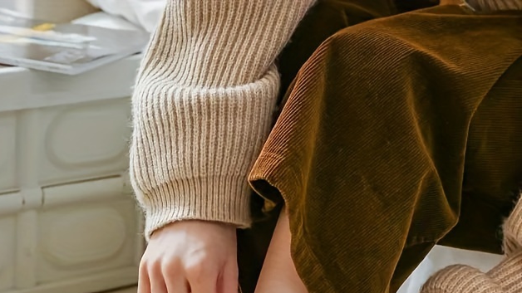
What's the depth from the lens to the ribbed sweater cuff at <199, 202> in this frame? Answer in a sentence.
The ribbed sweater cuff at <199, 202> sits about 1.135 metres away.
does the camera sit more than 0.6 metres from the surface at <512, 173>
Yes
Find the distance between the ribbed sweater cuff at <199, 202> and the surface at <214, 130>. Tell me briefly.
approx 0.058 metres
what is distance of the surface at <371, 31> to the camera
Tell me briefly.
1.116 metres.
